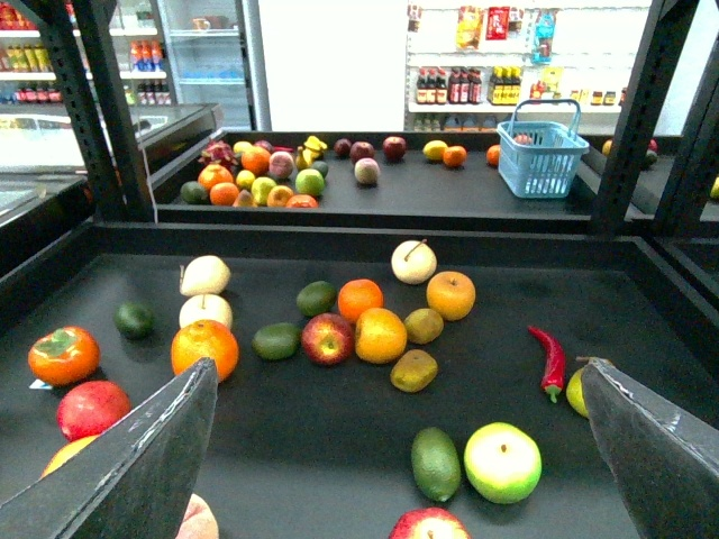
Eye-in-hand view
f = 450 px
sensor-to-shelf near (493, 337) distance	783 millimetres
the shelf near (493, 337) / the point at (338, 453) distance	355 millimetres
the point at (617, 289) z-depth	922 millimetres
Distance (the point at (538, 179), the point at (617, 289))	618 millimetres
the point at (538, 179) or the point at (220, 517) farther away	the point at (538, 179)
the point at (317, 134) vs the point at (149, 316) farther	the point at (317, 134)
